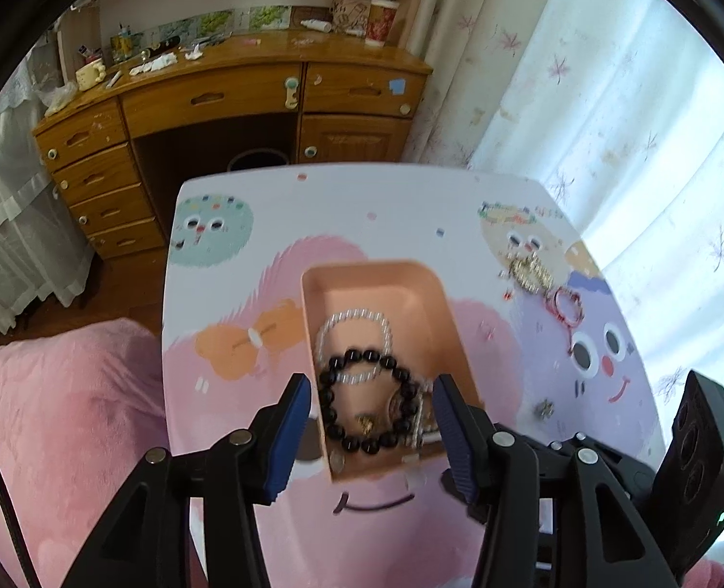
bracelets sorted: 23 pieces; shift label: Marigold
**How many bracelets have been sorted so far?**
23 pieces

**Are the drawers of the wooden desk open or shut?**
The drawers of the wooden desk are shut.

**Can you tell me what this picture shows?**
A gripper is held over a peach tray of beaded jewellery on a table with a cartoon-patterned top, with a wooden desk and pale curtains behind it.

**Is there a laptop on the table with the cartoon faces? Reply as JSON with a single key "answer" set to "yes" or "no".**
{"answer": "no"}

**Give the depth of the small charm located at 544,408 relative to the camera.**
27 cm, roughly.

